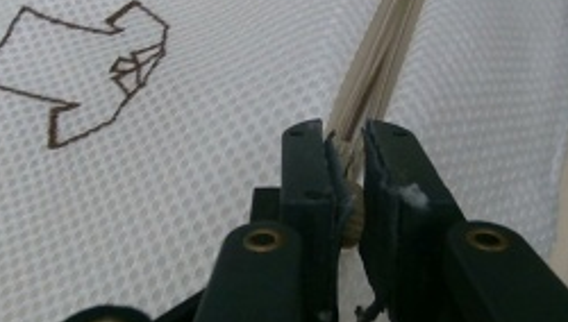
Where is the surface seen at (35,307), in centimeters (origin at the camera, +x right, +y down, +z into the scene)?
(-7.0, 4.1, 14.4)

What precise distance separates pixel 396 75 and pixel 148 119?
0.280 ft

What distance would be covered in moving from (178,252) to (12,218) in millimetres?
55

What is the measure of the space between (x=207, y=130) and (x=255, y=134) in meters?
0.016

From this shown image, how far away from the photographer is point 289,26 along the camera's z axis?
185 millimetres

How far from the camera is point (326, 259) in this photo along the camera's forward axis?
80 millimetres

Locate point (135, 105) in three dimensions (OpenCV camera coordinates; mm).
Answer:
(-51, -19, 171)

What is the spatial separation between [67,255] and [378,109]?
105mm

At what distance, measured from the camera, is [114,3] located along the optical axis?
0.191 metres

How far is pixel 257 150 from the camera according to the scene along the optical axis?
0.159 m

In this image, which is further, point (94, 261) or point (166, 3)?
point (166, 3)

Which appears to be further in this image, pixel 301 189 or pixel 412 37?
pixel 412 37

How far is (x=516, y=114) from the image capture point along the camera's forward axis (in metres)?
0.166

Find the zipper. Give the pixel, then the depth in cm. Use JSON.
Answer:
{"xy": [391, 26], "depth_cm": 17.7}

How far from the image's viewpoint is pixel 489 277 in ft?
0.202

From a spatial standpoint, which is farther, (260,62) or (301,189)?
(260,62)

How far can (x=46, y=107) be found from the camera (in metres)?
0.171

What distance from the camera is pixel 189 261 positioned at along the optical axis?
0.452 ft
